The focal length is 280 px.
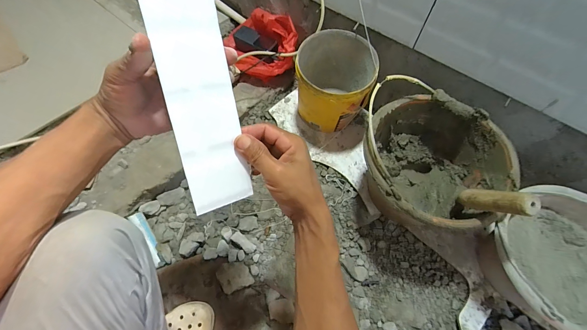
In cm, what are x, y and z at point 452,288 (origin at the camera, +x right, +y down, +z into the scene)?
(35.3, 27.4, 61.1)

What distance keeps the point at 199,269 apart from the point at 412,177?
1.836 ft

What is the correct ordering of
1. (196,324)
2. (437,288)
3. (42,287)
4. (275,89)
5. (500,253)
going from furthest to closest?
(275,89) > (437,288) > (196,324) > (500,253) > (42,287)

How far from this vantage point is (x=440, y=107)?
0.582 meters

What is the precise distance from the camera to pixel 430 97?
0.582 metres

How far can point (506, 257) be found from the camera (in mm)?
471

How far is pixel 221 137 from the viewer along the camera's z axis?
304 mm

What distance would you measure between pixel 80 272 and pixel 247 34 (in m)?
0.742

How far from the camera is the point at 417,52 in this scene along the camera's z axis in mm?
611

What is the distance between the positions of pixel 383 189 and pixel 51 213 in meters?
0.453

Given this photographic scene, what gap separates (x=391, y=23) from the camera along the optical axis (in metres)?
0.594

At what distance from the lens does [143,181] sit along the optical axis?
0.657 metres

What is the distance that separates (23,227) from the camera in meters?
0.235

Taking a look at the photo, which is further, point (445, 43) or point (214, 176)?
point (445, 43)

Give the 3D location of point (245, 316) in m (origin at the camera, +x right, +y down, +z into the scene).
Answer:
(-0.106, 0.332, 0.604)

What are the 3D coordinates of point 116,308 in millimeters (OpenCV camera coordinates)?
(-174, 141, 269)

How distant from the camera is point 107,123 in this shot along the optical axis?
0.305 meters

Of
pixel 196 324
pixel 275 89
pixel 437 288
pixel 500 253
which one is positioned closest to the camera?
pixel 500 253

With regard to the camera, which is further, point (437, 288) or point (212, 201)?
point (437, 288)

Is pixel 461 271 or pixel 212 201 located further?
pixel 461 271

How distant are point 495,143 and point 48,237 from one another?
0.700m

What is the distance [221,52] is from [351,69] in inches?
22.47

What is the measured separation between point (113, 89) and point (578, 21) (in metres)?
0.634
